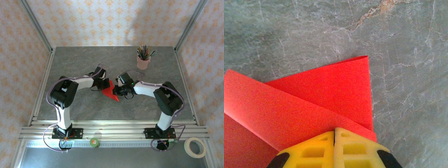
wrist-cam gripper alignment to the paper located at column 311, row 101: Left 14 millimeters / up 29 millimeters
